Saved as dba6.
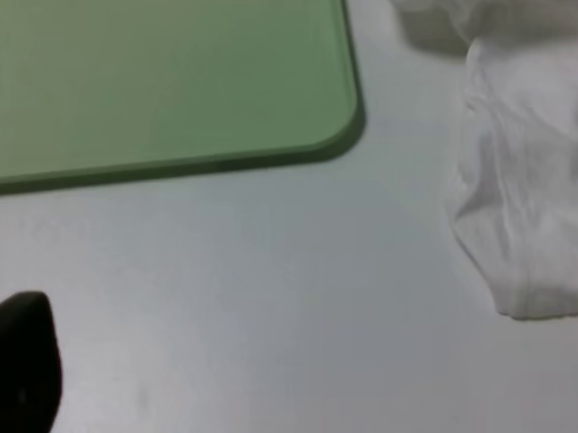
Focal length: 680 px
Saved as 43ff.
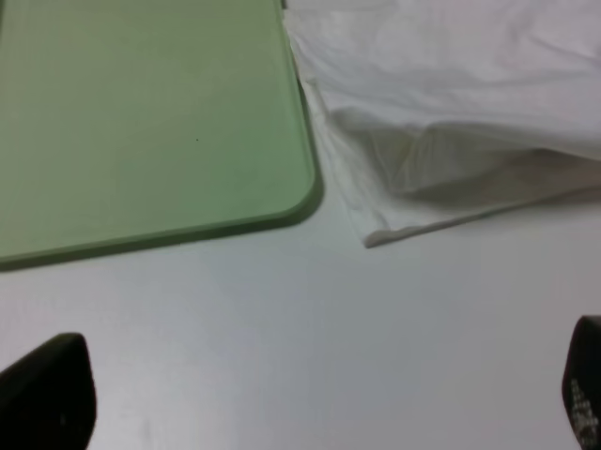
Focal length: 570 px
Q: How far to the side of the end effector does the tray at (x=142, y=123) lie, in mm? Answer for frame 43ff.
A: 131 millimeters left
